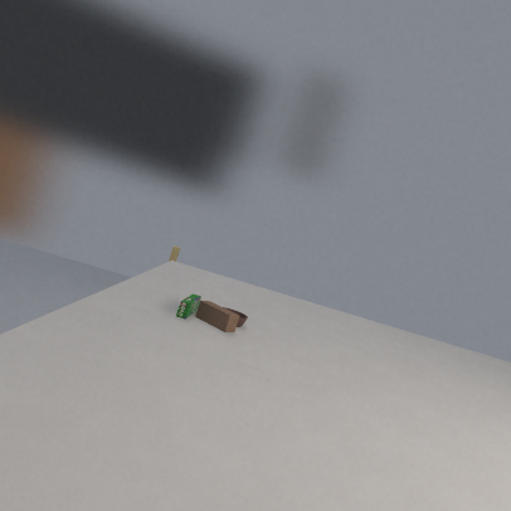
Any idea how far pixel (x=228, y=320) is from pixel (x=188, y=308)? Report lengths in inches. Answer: 2.3 inches
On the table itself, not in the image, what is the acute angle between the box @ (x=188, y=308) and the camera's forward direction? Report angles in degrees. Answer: 3°
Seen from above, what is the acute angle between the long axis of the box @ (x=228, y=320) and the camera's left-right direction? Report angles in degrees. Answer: 41°
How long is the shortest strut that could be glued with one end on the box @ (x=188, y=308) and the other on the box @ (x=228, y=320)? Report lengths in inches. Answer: 0.3 inches
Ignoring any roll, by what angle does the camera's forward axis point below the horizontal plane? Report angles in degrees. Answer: 4°
